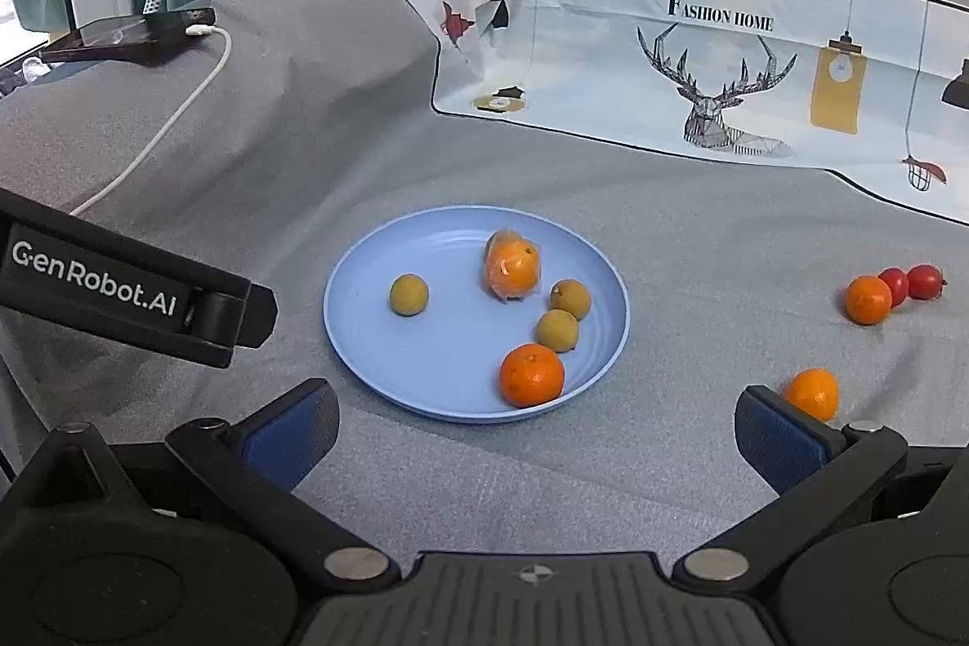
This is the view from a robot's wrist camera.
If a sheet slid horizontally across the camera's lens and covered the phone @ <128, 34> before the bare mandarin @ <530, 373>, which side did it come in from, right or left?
Left.
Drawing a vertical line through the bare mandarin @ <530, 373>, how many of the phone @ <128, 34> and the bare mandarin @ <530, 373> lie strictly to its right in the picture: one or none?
None.
